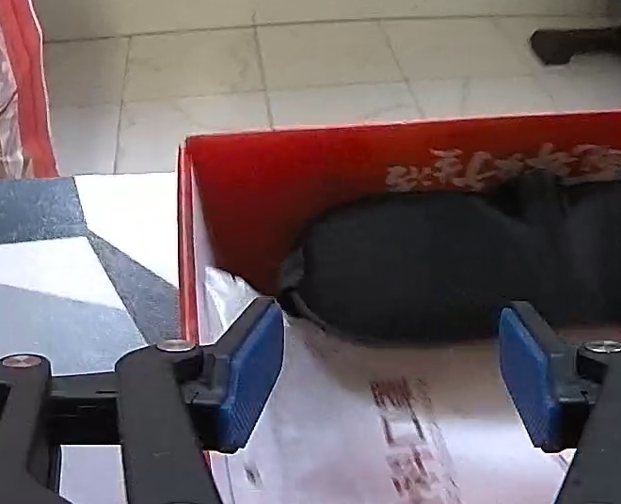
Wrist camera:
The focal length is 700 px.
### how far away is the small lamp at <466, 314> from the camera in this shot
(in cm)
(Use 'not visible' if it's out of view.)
not visible

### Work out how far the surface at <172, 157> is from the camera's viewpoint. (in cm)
Its depth is about 131.0 centimetres.

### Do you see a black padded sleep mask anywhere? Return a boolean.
true

